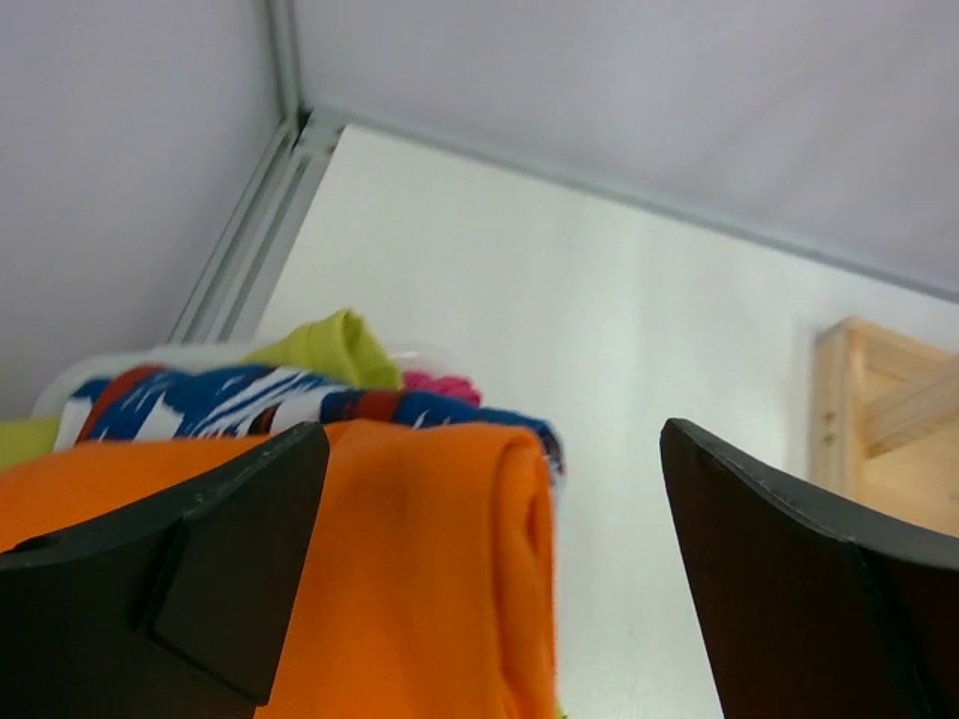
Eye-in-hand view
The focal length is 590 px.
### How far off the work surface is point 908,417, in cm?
It's 9.5 cm up.

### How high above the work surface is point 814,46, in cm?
Its height is 19.9 cm.

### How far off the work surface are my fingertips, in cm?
The tips are 32.1 cm up.

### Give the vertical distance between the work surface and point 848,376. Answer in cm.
Its height is 4.8 cm.

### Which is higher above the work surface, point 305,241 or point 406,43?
It's point 406,43.

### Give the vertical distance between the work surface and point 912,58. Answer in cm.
Its height is 21.3 cm.

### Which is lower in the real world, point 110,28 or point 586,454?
It's point 586,454.

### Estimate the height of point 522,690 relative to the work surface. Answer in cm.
Its height is 26.1 cm.

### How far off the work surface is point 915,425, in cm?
It's 10.0 cm up.

